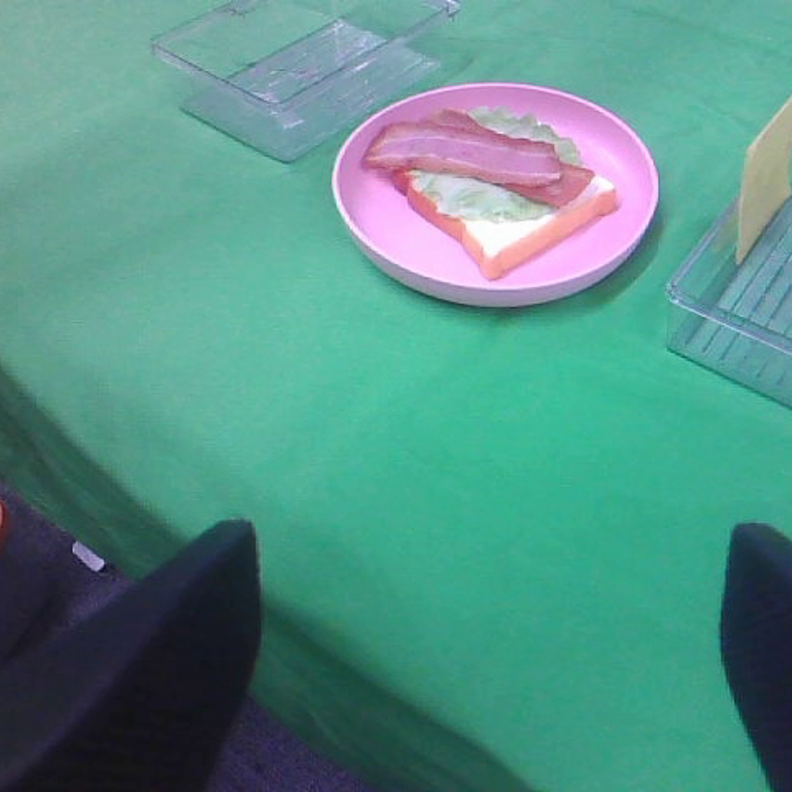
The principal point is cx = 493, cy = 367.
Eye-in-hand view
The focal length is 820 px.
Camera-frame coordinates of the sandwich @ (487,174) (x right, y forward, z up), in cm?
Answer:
(-0.4, 51.5, 12.0)
